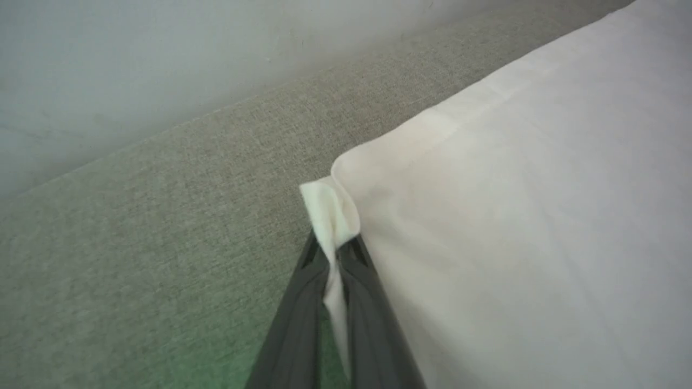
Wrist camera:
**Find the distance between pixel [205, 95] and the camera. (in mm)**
The depth of pixel [205, 95] is 226 mm.

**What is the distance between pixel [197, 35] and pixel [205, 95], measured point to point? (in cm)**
The segment joining pixel [197, 35] and pixel [205, 95] has a length of 6 cm.

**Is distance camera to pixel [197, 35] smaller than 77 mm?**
No

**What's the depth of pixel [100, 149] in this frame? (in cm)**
Along the camera's viewing axis, pixel [100, 149] is 23 cm out.

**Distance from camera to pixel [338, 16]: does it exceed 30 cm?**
No

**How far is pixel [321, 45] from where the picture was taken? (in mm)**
Pixel [321, 45] lies at roughly 228 mm from the camera.

